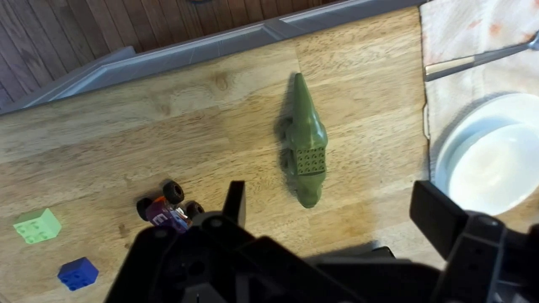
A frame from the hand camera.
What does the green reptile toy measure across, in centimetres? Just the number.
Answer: 4.7
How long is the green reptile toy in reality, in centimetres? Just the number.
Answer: 14.7
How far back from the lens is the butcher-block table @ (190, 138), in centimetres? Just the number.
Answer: 35.9
